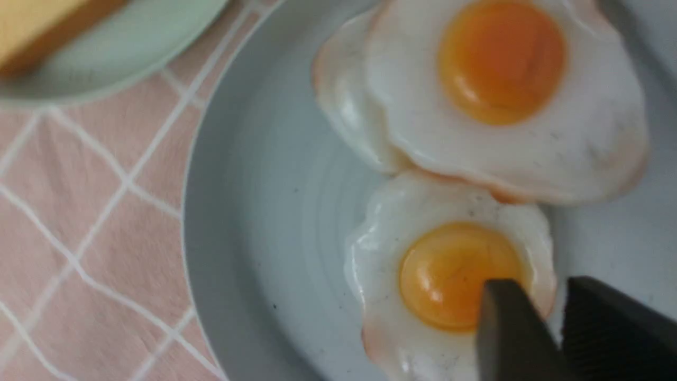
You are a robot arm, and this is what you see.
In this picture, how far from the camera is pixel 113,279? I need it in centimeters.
19.5 centimeters
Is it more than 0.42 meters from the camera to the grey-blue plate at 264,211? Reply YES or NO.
NO
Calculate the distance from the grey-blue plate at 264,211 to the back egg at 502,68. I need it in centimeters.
9.4 centimeters
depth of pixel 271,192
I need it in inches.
6.8 inches
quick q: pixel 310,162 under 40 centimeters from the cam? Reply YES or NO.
YES
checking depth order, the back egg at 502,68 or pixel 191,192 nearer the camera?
the back egg at 502,68
